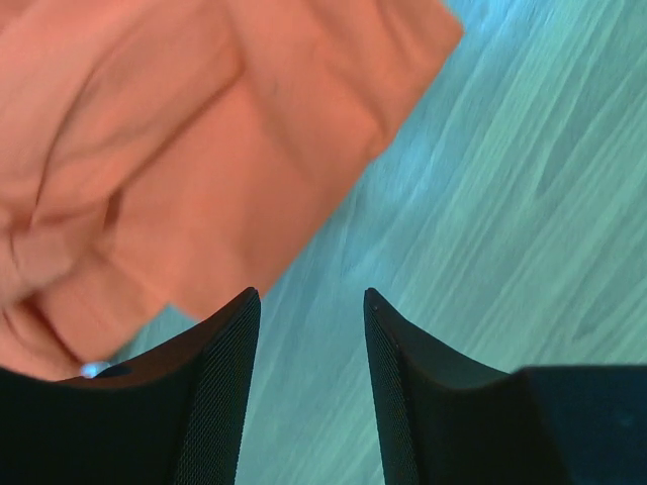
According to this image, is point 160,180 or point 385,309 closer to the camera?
point 385,309

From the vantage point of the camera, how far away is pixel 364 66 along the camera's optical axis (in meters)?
0.153

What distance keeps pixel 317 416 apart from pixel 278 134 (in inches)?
6.31

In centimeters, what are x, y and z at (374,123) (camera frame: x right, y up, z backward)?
(2.0, 5.1, -16.2)

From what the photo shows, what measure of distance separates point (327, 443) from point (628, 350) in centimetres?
18.1

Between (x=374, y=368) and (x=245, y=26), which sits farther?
(x=245, y=26)

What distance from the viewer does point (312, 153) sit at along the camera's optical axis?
0.543ft

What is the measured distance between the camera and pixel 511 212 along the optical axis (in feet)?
0.597

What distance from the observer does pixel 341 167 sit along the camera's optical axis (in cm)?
16.8

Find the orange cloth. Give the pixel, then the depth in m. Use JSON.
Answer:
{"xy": [172, 153], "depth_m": 0.163}

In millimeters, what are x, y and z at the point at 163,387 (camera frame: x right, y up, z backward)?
(-26, -23, -64)

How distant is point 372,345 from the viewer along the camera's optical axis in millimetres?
123

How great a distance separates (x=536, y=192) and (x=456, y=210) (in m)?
0.037

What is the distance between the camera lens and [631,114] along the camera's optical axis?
0.166 metres

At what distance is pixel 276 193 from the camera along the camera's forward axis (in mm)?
172

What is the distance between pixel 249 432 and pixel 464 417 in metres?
0.214

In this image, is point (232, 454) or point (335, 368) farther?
point (335, 368)

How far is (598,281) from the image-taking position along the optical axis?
0.200m
